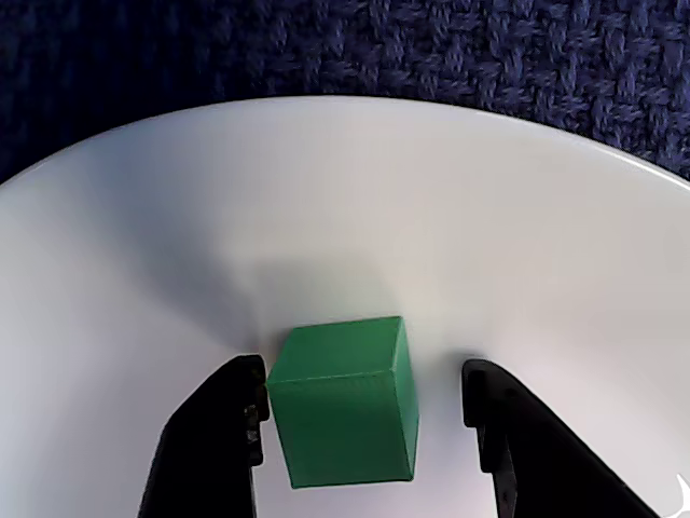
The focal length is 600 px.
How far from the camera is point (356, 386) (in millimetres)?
91

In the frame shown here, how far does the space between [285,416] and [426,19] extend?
0.070 metres

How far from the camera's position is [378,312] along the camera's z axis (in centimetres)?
10.8

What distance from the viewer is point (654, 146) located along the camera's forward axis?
9.5 centimetres

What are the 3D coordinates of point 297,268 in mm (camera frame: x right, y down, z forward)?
(-17, 2, 107)

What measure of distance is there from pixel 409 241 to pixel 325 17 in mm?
42

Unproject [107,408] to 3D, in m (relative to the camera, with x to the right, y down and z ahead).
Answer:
(-0.063, 0.034, 0.115)

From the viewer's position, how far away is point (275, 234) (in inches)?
4.14

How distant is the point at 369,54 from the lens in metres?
0.094

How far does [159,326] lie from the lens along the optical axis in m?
0.112

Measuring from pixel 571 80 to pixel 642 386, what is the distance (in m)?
0.060

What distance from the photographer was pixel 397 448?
0.092 meters

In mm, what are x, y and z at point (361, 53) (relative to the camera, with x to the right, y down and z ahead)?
(-4, -34, 95)

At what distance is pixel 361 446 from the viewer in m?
0.093

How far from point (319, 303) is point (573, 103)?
0.058 metres

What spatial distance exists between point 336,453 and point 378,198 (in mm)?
44

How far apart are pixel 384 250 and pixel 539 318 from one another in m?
0.031

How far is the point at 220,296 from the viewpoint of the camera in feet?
0.364
